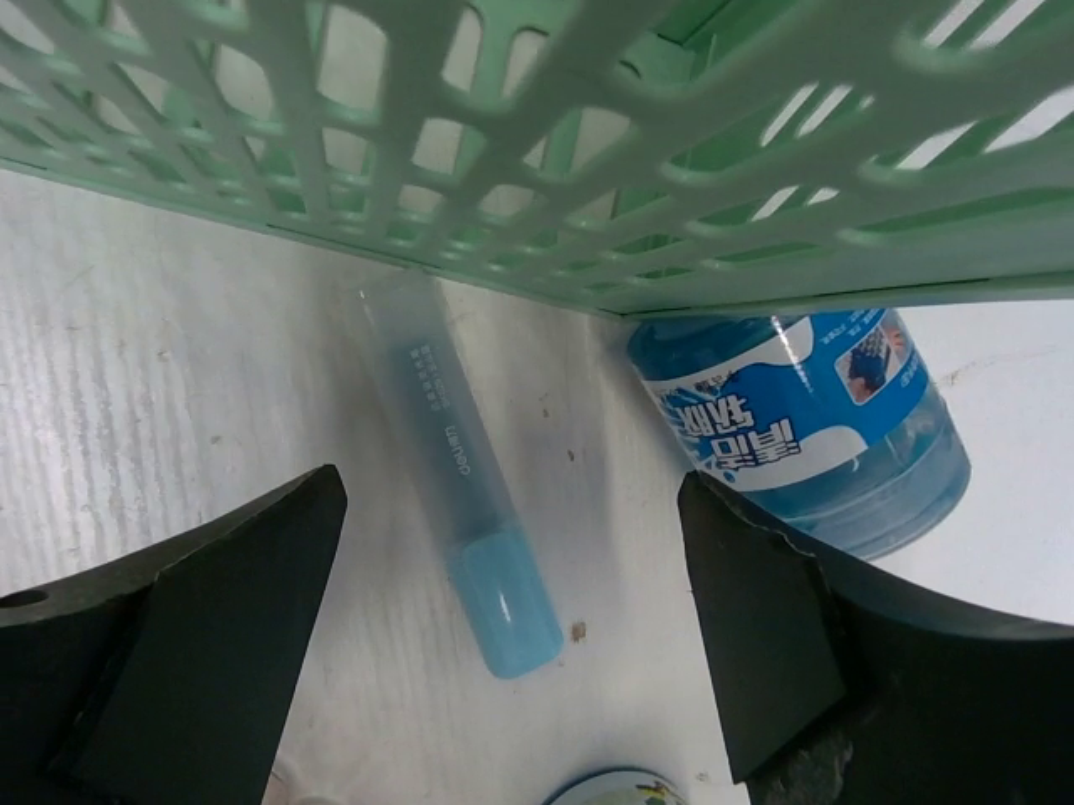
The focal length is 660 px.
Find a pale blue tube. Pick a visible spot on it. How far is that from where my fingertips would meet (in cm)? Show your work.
Where the fingertips would meet: pixel (509, 485), depth ≈ 14.9 cm
Pale blue tube: pixel (411, 353), depth ≈ 17.1 cm
Forward = object depth − fingertip depth = 17.1 − 14.9 = 2.2 cm
Right of the fingertips ≈ -2.6 cm
Down from the fingertips ≈ -3.2 cm
Distance = √(forward² + right² + down²) = √(2.2² + (-2.6)² + (-3.2)²) = 4.7 cm
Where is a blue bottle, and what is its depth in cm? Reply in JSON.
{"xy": [818, 415], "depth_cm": 14.6}
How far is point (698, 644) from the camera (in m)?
0.22
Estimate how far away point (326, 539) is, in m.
0.14
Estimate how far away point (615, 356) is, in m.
0.20
